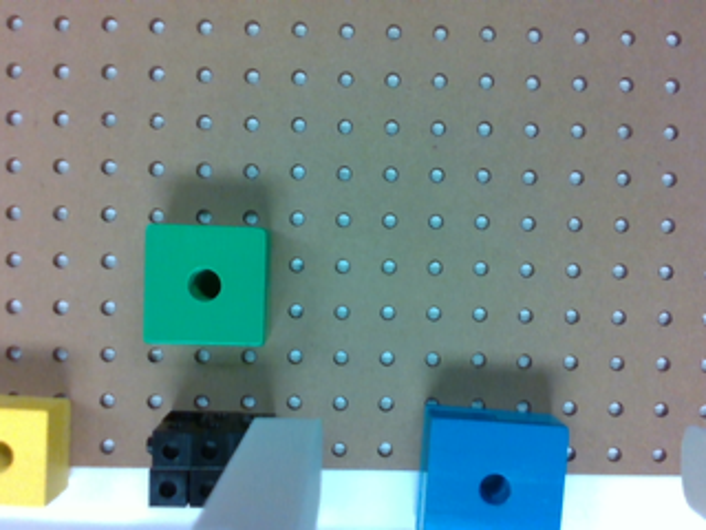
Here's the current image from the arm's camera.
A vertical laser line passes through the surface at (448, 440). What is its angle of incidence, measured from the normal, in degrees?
roughly 1 deg

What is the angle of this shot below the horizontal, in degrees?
roughly 88 deg

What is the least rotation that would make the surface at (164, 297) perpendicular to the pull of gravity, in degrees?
roughly 0 deg

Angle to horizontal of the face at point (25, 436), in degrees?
roughly 1 deg

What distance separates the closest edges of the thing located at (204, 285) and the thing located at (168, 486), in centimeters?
roughly 6 centimeters

